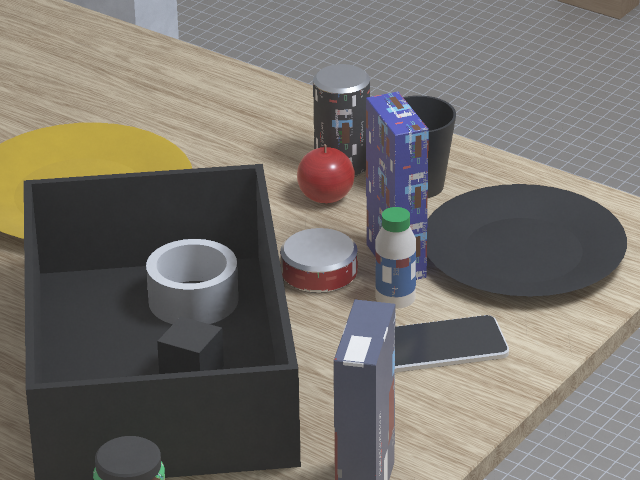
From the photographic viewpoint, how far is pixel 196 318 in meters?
2.504

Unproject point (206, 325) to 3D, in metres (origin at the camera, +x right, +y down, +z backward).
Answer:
(-0.117, 0.088, -2.426)

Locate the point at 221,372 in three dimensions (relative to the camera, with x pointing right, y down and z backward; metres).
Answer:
(-0.094, 0.127, -2.243)

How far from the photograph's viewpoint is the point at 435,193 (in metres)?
2.725

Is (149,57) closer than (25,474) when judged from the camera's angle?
No

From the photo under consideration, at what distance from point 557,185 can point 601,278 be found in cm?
22.5

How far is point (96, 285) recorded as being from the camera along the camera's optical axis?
257.7 centimetres

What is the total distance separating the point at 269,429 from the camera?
2.282 meters

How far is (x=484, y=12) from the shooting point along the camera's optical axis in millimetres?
4604

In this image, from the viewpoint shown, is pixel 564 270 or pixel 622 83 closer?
pixel 564 270

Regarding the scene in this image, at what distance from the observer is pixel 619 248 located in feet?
8.522

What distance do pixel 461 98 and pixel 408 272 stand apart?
72.32 inches

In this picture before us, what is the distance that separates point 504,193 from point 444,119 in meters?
0.112

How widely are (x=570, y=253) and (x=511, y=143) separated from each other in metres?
1.582

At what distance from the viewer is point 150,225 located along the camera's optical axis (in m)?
2.580

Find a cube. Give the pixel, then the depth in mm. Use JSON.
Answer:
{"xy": [190, 347], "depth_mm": 2394}

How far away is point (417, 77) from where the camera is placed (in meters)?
4.390

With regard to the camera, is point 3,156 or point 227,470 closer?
point 227,470
